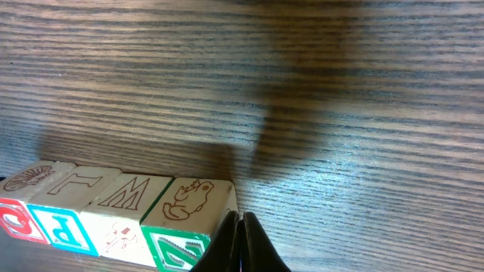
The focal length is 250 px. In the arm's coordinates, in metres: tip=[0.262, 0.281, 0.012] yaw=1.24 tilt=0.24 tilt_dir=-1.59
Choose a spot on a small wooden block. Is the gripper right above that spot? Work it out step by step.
Small wooden block: at (31, 180)
Going straight down, the gripper lands at: (250, 190)
Error right in the image: about -0.109 m
Error up in the image: about -0.004 m
Image right, in the arm's axes = (cos(yaw), sin(yaw)) = (cos(1.24), sin(1.24)) = (0.325, 0.946)
Image up, in the arm's axes = (-sin(yaw), cos(yaw)) = (-0.946, 0.325)
Move = error right * image right + error up * image up = -0.109 * (0.325, 0.946) + (-0.004) * (-0.946, 0.325) = (-0.032, -0.104) m
Goal = tip + move = (0.262, 0.281) + (-0.032, -0.104) = (0.230, 0.177) m
Distance to move = sqrt((-0.032)^2 + (-0.104)^2) = 0.109 m
Lined up (within 0.02 m)? 0.109 >= 0.02, so no
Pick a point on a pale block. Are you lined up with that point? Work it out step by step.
Pale block: at (116, 211)
Going straight down, the gripper lands at: (250, 190)
Error right in the image: about -0.050 m
Error up in the image: about 0.000 m
Image right, in the arm's axes = (cos(yaw), sin(yaw)) = (cos(1.24), sin(1.24)) = (0.325, 0.946)
Image up, in the arm's axes = (-sin(yaw), cos(yaw)) = (-0.946, 0.325)
Move = error right * image right + error up * image up = -0.050 * (0.325, 0.946) + 0.000 * (-0.946, 0.325) = (-0.016, -0.047) m
Goal = tip + move = (0.262, 0.281) + (-0.016, -0.047) = (0.246, 0.234) m
Distance to move = sqrt((-0.016)^2 + (-0.047)^2) = 0.050 m
Lined up (within 0.02 m)? 0.050 >= 0.02, so no
